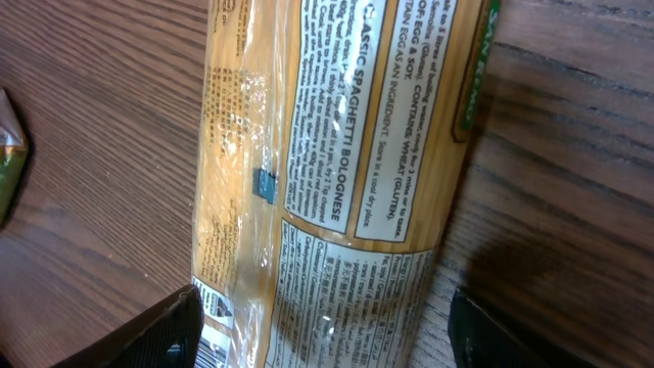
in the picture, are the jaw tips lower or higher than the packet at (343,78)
Lower.

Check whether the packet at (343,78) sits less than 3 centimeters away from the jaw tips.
No.

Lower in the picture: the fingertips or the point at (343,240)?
The fingertips.

